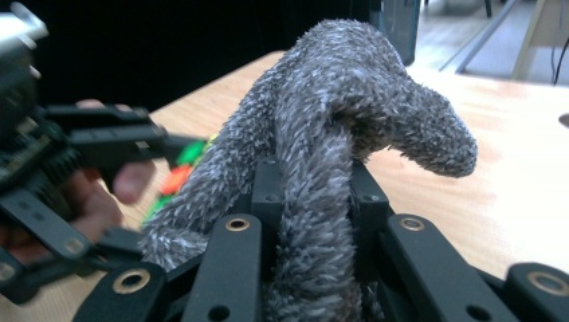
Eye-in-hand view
Measured in 3D, the distance from the point at (324, 189) to the fuzzy grey cloth at pixel (322, 154) is one centimetre.
Seen from the camera, the point at (481, 234) lies further off than the fuzzy grey cloth at pixel (322, 154) by about fifteen centimetres.
Ranking the point at (16, 215) and the point at (263, 203) by depth, the farther comes out as the point at (16, 215).
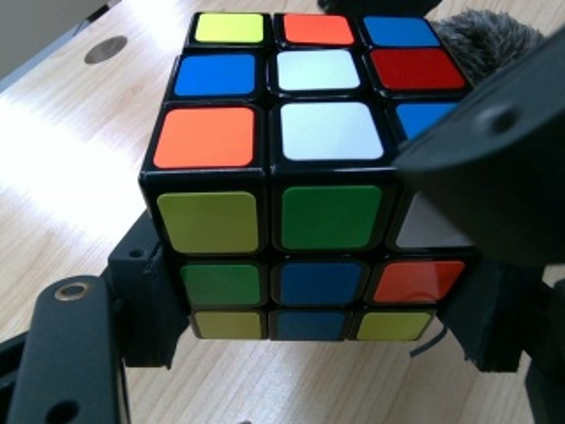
Measured in 3D, the distance from the point at (13, 350) to the point at (161, 41) is thirty-five centimetres.
Ranking the point at (110, 80) and the point at (13, 350) by depth, the farther comes out as the point at (110, 80).
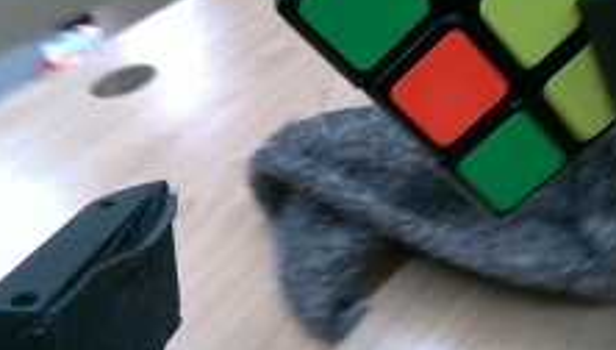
Measured in 3D, the distance from the cube at pixel (445, 9) to the cloth at pixel (434, 218) is eleven centimetres.
Ranking the cloth at pixel (434, 218) and the cube at pixel (445, 9) by depth, the farther comes out as the cloth.
